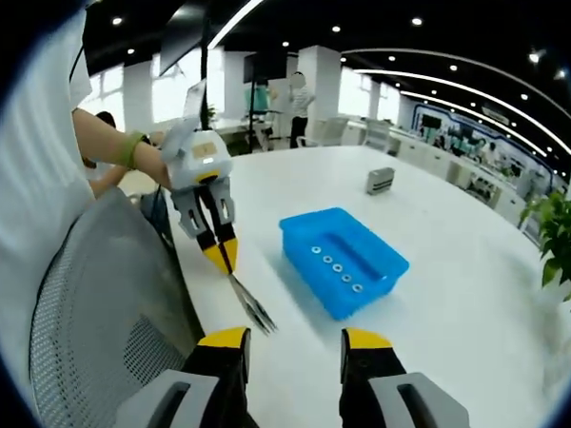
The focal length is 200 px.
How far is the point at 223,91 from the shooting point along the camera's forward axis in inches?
142.21

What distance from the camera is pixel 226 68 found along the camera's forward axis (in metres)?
3.355

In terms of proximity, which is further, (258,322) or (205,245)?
(205,245)

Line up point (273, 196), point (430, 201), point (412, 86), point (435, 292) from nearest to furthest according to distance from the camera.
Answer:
1. point (435, 292)
2. point (273, 196)
3. point (430, 201)
4. point (412, 86)

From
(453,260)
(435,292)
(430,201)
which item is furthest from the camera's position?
(430,201)

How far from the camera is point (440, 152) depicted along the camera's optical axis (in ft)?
6.358

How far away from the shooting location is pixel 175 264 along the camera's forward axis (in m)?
0.297

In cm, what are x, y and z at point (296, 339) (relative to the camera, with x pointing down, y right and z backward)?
(13.8, 1.1, -19.1)

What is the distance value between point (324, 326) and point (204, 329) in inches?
5.67

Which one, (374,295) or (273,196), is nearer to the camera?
(374,295)

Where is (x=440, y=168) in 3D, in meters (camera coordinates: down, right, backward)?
(-0.616, 1.897, -1.908)

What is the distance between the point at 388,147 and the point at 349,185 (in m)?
2.540

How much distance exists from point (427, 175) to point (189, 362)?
1116 millimetres

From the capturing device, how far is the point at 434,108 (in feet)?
14.063

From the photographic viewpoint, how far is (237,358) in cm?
6.8

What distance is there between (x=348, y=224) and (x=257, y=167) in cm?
45.5

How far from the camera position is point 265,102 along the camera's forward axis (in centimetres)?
165.2

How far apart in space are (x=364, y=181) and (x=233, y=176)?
1.382 feet

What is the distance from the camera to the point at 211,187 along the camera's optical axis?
24.9 centimetres

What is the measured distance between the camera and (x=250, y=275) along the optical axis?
27.3 centimetres

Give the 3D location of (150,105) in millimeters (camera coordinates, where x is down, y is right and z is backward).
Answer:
(-2219, -2651, -2874)

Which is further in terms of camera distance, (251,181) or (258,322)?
(251,181)

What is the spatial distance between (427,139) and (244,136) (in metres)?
4.609
